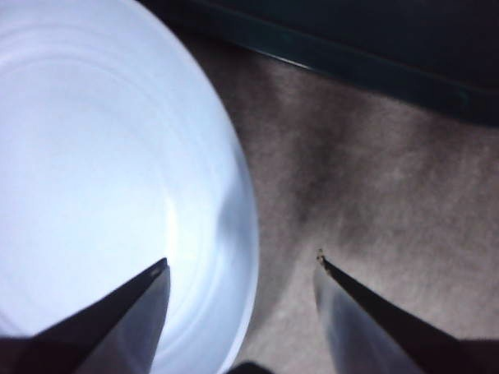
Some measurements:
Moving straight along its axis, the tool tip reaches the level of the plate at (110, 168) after 56 mm.
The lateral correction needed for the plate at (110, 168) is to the left.
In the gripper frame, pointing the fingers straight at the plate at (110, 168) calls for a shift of 60 mm to the left and 24 mm up.
